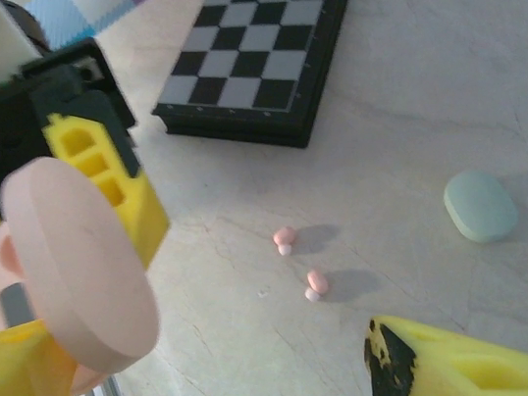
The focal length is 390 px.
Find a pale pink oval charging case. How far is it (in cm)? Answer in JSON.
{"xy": [60, 248], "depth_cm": 8.8}
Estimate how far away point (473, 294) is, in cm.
30.1
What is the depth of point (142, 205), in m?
0.13
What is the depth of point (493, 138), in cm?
34.9
